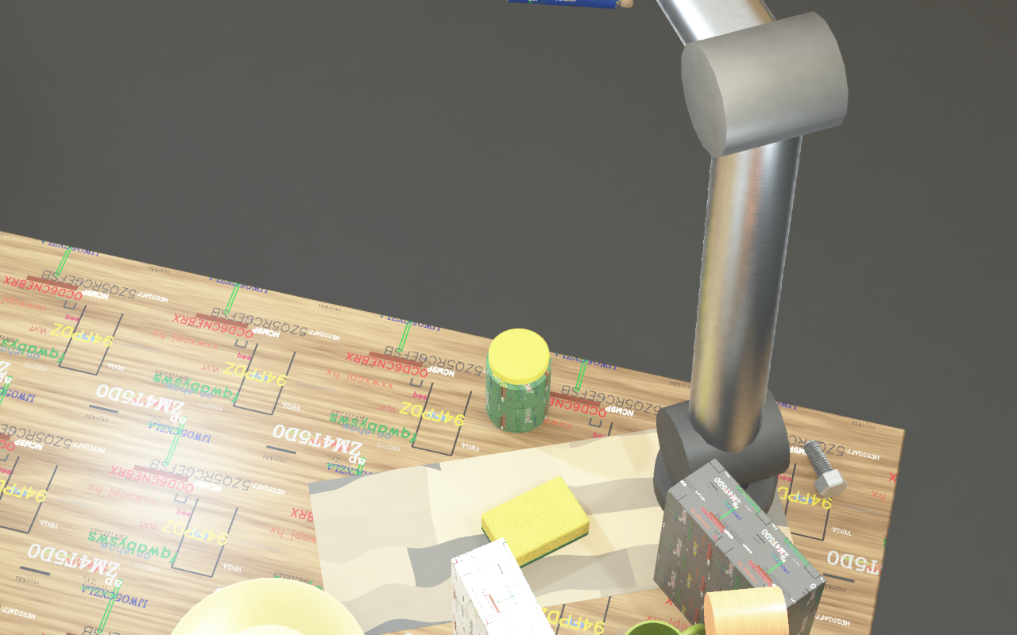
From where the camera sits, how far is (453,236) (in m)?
3.457

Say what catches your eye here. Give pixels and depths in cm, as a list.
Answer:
- box [728, 549]: 210.4 cm
- sponge [537, 521]: 232.0 cm

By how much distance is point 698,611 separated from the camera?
2.248 m

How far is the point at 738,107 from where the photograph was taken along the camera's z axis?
180.4cm

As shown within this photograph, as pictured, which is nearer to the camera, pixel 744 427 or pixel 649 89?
pixel 744 427

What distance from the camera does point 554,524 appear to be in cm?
231.9

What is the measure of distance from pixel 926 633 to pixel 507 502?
3.265 ft

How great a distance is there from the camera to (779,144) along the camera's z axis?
1867 mm

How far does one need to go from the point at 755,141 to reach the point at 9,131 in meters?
2.050

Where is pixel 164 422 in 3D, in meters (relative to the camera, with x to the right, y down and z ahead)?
(-0.405, 0.124, 2.425)

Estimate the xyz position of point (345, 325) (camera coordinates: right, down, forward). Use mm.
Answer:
(-198, 10, 2503)

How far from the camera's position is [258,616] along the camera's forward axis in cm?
228.0

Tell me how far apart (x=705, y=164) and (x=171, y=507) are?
4.823ft

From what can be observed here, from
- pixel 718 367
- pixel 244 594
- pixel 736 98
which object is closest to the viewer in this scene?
pixel 736 98

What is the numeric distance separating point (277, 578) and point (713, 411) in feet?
1.705

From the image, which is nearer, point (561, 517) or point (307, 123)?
point (561, 517)

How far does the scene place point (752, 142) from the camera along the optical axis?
6.026 feet

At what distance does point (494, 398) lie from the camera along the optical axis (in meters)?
2.373
